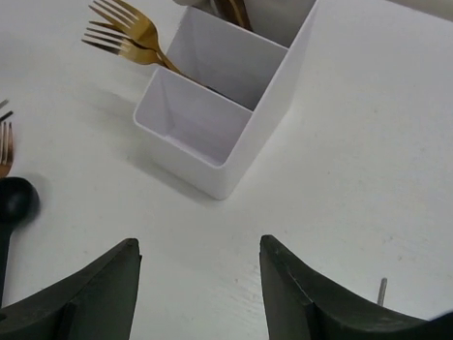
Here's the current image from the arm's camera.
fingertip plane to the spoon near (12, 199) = 144 millimetres
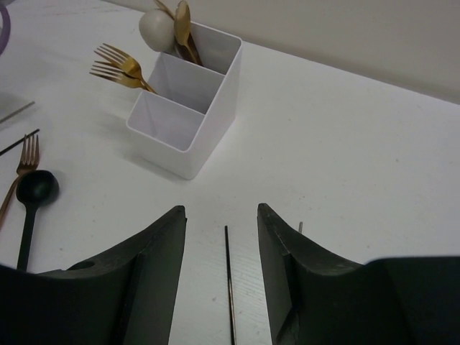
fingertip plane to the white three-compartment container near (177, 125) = 215 millimetres
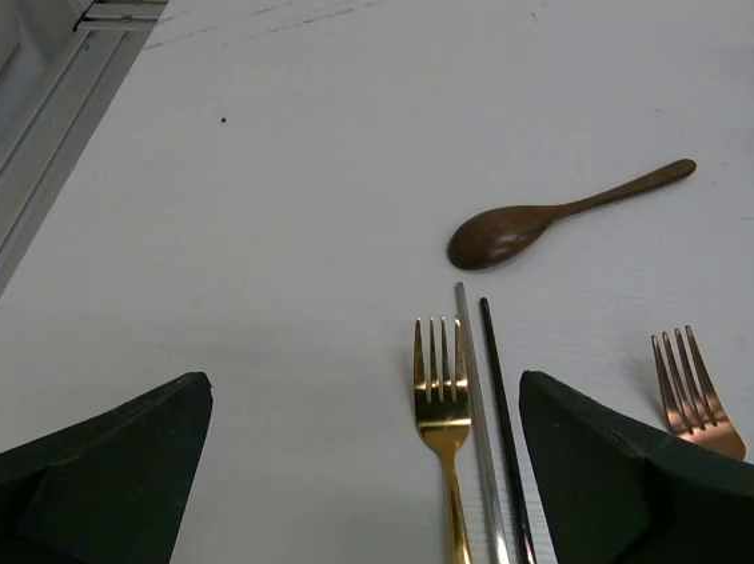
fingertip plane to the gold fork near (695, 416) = 28 millimetres
